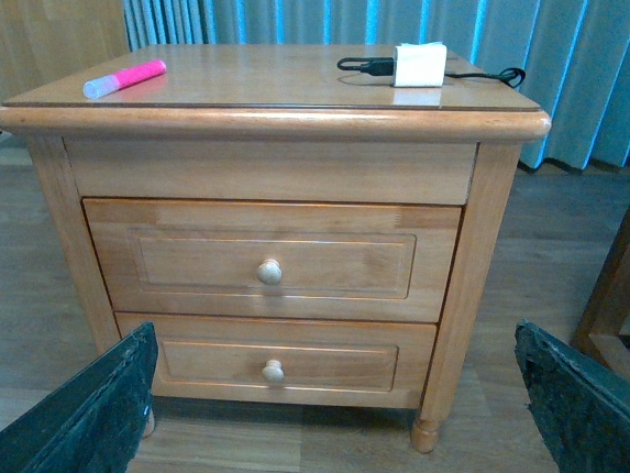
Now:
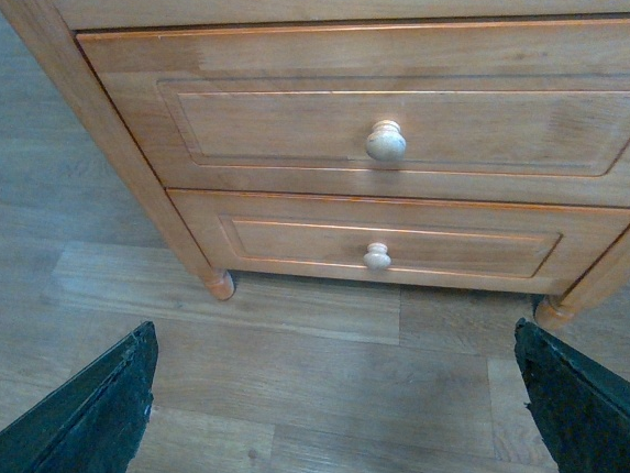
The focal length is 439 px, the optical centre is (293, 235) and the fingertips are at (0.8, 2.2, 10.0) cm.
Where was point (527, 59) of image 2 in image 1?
[340, 224]
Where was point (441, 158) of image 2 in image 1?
[307, 286]
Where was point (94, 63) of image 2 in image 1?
[88, 216]
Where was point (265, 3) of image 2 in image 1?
[200, 188]
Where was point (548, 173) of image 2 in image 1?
[373, 297]
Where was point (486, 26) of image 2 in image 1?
[315, 206]
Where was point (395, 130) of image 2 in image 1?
[275, 264]
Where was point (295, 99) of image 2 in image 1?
[214, 244]
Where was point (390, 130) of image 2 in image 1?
[272, 264]
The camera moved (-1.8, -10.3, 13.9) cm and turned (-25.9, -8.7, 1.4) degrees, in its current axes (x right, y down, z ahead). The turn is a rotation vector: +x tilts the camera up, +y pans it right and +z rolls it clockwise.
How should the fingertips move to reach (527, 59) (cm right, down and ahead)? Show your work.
In image 1: (340, 224)
Lens distortion: small
With the camera's turn undone = (340, 224) rotated by (25.9, 8.7, -1.4) degrees = (418, 1)
Shift in x = 418 − 527 = -109 px
Pixels from centre = 418 − 293 = 125 px
Depth = (focal length × move right − pixels from centre × move ahead) ÷ shift = (439 × (-1.8) − 125 × 13.9) ÷ (-109) = (-790.2 − 1737.5) ÷ (-109) = -2527.7 ÷ (-109) = 23.2 cm
Right of the camera ≈ 12.5 cm
Down from the camera ≈ -9.4 cm
Offset = (right, down, depth) − fingertips = (12.5, -9.4, 23.2) − (0.8, 2.2, 10.0) = (11.7, -11.6, 13.2) cm
Would closing now pinch that exact spot? no
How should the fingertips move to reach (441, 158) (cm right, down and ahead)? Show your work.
In image 1: (307, 286)
Lens distortion: small
With the camera's turn undone = (307, 286) rotated by (25.9, 8.7, -1.4) degrees = (377, 79)
Shift in y = 79 − 158 = -79 px
Pixels from centre = 79 − 235 = -156 px
Depth = (focal length × move down − pixels from centre × move ahead) ÷ shift = (439 × (-10.3) − (-156) × 13.9) ÷ (-79) = (-4521.7 − (-2168.4)) ÷ (-79) = -2353.3 ÷ (-79) = 29.8 cm
Right of the camera = (x − centre x) × depth ÷ focal length = (441 − 293) × 29.8 ÷ 439 = 10.0 cm
Down from the camera = (y − centre y) × depth ÷ focal length = (158 − 235) × 29.8 ÷ 439 = -5.2 cm
Offset = (right, down, depth) − fingertips = (10.0, -5.2, 29.8) − (0.8, 2.2, 10.0) = (9.2, -7.4, 19.8) cm
Would closing now pinch that exact spot? no
